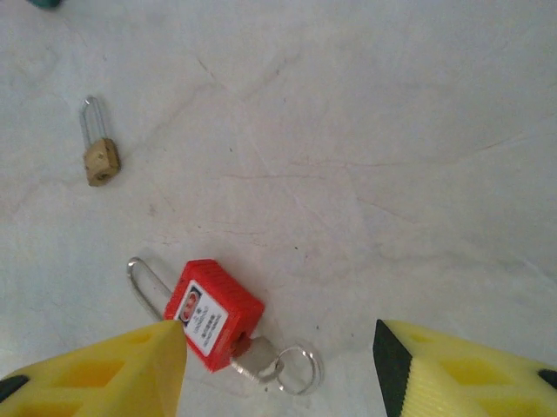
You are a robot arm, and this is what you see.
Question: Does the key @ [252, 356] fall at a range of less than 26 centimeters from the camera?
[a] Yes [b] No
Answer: [a]

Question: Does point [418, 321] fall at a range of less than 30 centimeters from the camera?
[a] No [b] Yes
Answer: [b]

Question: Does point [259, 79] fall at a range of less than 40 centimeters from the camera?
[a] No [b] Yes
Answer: [b]

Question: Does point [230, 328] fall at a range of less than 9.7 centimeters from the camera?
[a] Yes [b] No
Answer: [b]

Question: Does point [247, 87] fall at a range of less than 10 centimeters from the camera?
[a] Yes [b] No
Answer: [b]

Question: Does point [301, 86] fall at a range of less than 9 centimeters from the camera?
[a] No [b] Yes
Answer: [a]

